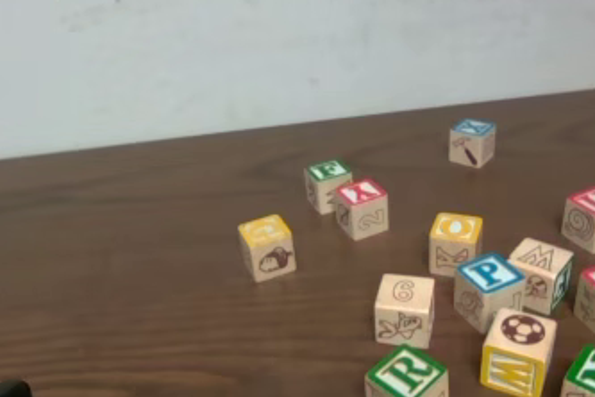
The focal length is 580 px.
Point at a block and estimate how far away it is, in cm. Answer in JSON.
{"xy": [408, 380], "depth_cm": 27.1}
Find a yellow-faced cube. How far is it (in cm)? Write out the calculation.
Position in the image: (456, 229)
Opposite edges: (450, 274), (458, 216)
Size in the image = sqrt((458 - 450)**2 + (274 - 216)**2) = 59 px
Actual size ~ 3.8 cm
Distance from the camera = focal length * actual size / size in the image = 580 * 3.8 / 59 = 37.4 cm
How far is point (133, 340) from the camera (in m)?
0.356
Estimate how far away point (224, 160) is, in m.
0.559
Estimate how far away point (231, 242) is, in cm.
43.9
